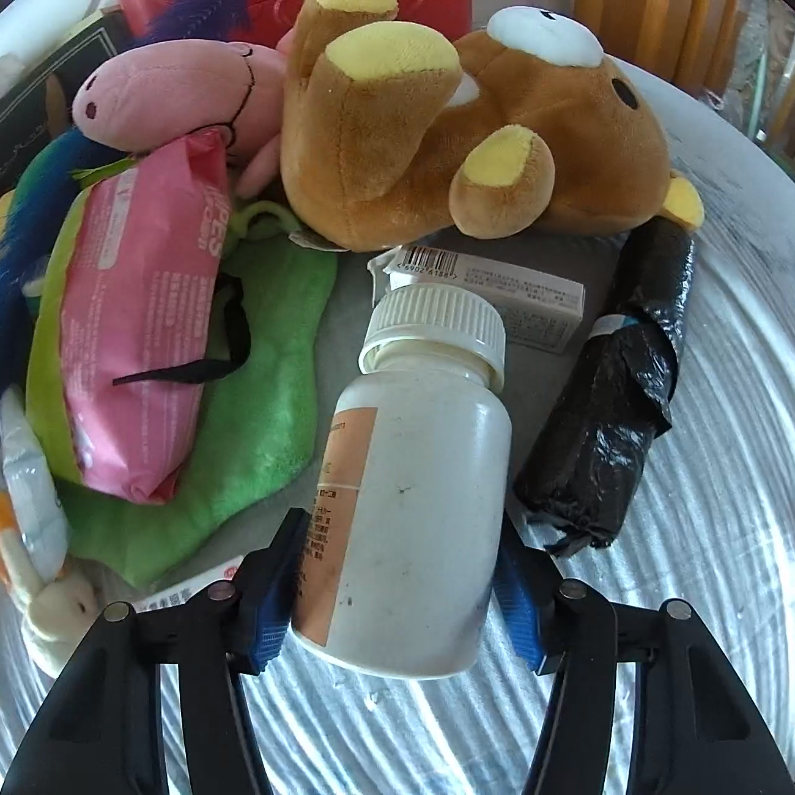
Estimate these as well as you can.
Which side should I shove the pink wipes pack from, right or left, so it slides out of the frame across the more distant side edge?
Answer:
Left.
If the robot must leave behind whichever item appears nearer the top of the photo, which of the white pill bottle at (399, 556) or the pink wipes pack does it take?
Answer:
The white pill bottle.
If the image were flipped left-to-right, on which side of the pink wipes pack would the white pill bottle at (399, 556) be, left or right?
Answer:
Left.
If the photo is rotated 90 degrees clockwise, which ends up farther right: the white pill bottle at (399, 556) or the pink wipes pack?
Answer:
The pink wipes pack.
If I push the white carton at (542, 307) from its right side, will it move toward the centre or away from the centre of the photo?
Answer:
Toward the centre.
